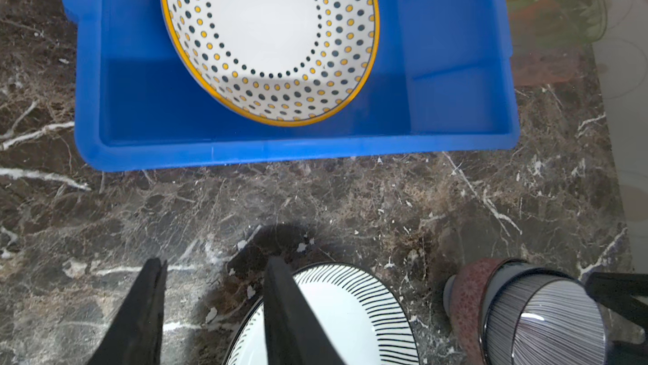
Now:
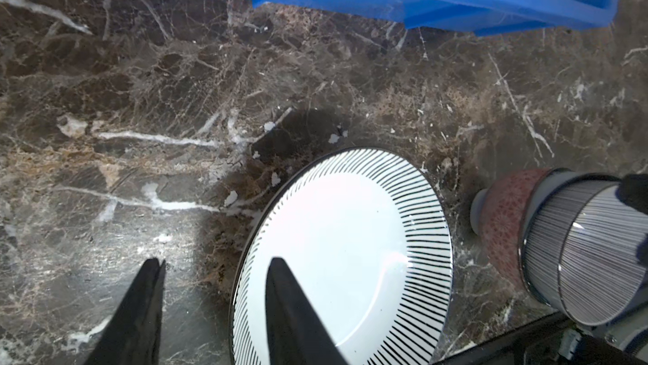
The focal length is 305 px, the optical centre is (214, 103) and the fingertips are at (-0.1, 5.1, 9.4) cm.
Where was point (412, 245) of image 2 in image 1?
[382, 344]
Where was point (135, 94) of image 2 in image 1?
[125, 234]
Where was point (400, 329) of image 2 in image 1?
out of view
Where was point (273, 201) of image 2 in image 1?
[250, 314]
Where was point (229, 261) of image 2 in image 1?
out of view
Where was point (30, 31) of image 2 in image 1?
[43, 196]
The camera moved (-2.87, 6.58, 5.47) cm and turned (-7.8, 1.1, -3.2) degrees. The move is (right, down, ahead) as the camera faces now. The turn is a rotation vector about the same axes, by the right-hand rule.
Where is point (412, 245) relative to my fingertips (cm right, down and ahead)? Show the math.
In image 1: (382, 344)
Lens distortion: small
With the camera's turn undone = (382, 344) rotated by (7.8, -1.1, 3.2) degrees = (349, 289)
Parallax in x = 349 - 412 = -63 px
Pixels from centre = 349 - 214 = 135 px
Depth = (focal length * move right - pixels from centre * move ahead) / parallax = (305 * (-2.87) - 135 * 5.47) / (-63) = (-875.35 - 738.45) / (-63) = -1613.8 / (-63) = 25.6 cm
Right of the camera ≈ 16.7 cm
Down from the camera ≈ 11.2 cm
From the fingertips = (right, down, depth) - fingertips = (16.7, 11.2, 25.6) - (-0.1, 5.1, 9.4) = (16.8, 6.1, 16.2) cm
If I closed now, would that point be between the fingertips? no
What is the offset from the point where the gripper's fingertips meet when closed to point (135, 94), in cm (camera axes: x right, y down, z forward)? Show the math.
In image 1: (125, 234)
Lens distortion: small, but non-square pixels can throw off triangulation
Depth ≈ 20.1 cm
Right of the camera = (x - centre x) * depth / focal length = (135 - 214) * 20.1 / 305 = -5.2 cm
Down from the camera = (y - centre y) * depth / focal length = (94 - 103) * 20.1 / 305 = -0.6 cm
From the fingertips = (right, down, depth) - fingertips = (-5.2, -0.6, 20.1) - (-0.1, 5.1, 9.4) = (-5.1, -5.7, 10.7) cm
If I closed now, would that point be between the fingertips? no
